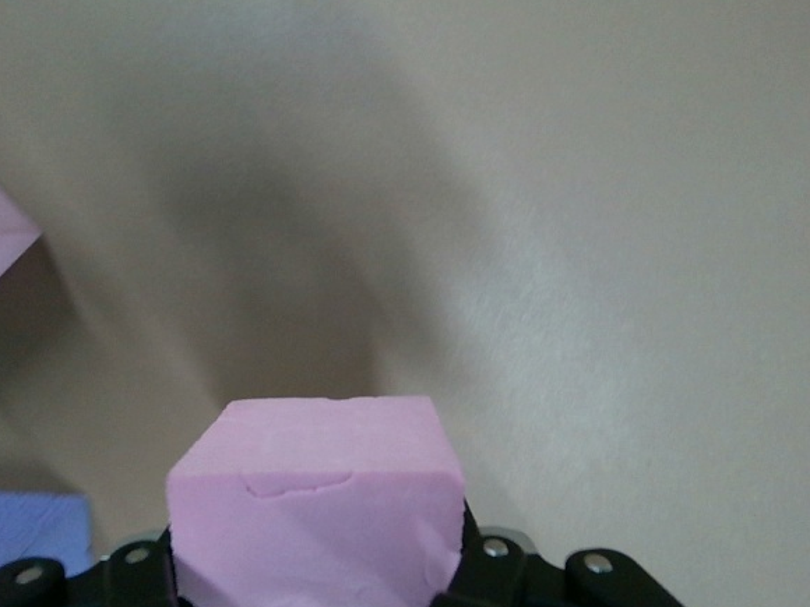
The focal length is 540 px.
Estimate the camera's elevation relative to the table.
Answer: about 22.6 centimeters
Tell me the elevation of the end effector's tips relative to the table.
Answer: about 7.2 centimeters
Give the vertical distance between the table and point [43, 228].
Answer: about 0.0 centimeters
